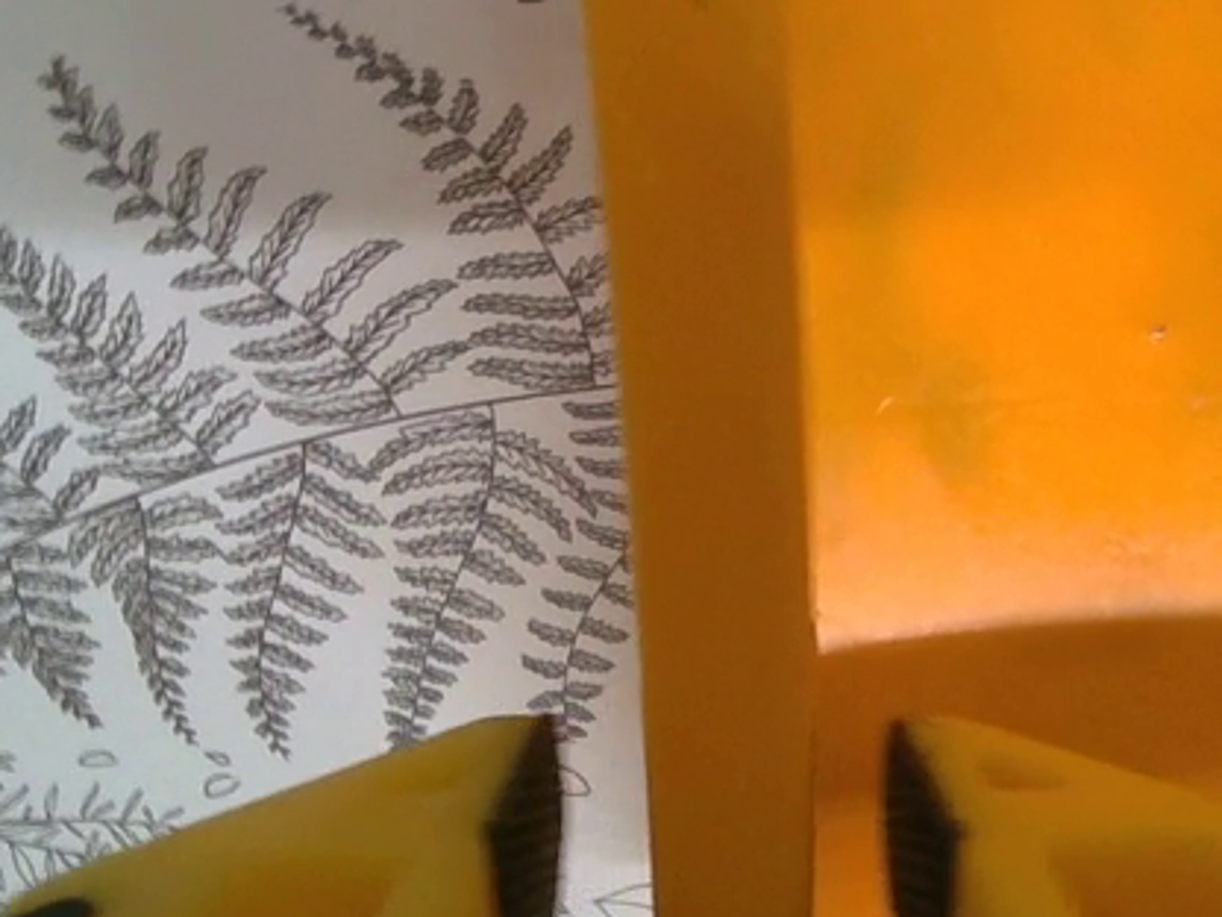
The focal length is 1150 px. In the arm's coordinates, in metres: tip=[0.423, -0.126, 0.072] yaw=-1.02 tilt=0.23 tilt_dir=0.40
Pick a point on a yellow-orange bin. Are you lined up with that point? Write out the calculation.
Yellow-orange bin: at (1114, 33)
Going straight down, the gripper lands at: (725, 770)
Gap right in the picture ≈ 0.046 m
Gap up in the picture ≈ 0.060 m
Picture right, in the arm's axes = (cos(yaw), sin(yaw)) = (cos(-1.02), sin(-1.02)) = (0.523, -0.852)
Picture up, in the arm's axes = (-sin(yaw), cos(yaw)) = (0.852, 0.523)
Move = gap right · picture right + gap up · picture up = 0.046 · (0.523, -0.852) + 0.060 · (0.852, 0.523) = (0.075, -0.008) m
Goal = tip + move = (0.423, -0.126) + (0.075, -0.008) = (0.498, -0.134) m
Length of the move = √(0.075² + (-0.008)²) = 0.075 m
Lined up (within 0.02 m)? 0.075 ≥ 0.02, so no
